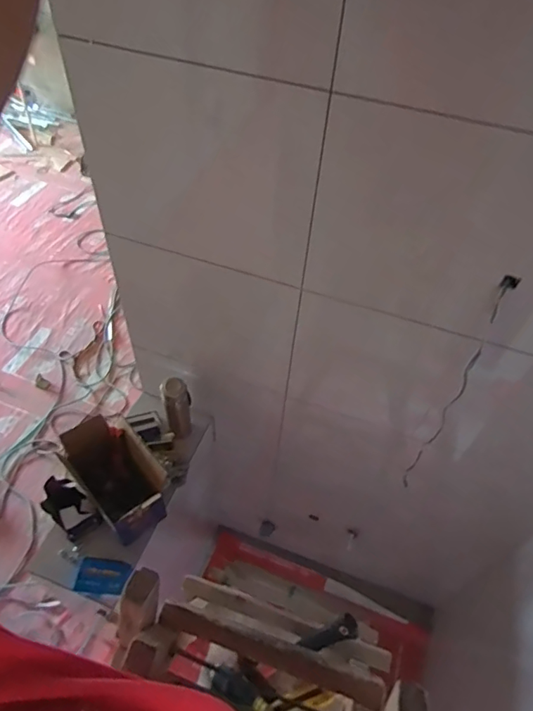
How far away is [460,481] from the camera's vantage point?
182.9 centimetres

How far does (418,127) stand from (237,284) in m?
0.809

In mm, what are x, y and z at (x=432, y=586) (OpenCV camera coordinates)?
(630, 878, 1829)

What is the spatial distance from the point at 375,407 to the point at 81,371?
164.6 cm

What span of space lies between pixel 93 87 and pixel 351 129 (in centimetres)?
97.0

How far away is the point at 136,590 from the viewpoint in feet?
1.807

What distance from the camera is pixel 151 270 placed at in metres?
1.351

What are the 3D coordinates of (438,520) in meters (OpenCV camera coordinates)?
(0.662, 0.635, 1.853)

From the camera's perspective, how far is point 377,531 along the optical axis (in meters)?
1.952

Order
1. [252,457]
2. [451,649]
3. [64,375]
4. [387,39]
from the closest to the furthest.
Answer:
1. [387,39]
2. [451,649]
3. [252,457]
4. [64,375]

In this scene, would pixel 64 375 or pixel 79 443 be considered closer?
pixel 79 443

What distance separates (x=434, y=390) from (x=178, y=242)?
111.0cm

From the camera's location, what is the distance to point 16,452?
90.20 inches

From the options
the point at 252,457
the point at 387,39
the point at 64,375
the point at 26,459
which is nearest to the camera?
the point at 387,39

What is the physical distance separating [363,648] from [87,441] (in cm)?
79.4

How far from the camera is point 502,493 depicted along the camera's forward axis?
1.626 metres

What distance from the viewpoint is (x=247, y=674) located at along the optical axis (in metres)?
0.947

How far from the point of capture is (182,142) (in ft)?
3.890

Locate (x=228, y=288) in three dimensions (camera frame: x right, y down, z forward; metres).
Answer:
(-0.123, -0.215, 1.539)

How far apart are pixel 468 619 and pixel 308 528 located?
2.159ft

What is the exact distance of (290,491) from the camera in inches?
78.97

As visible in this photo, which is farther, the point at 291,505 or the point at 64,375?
the point at 64,375
